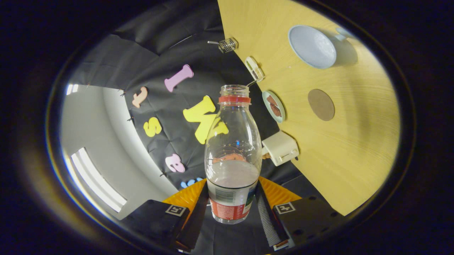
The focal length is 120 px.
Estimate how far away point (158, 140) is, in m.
0.951
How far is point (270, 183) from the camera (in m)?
0.110
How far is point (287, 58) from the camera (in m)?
0.238
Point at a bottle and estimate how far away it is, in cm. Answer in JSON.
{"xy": [232, 147], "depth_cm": 9.5}
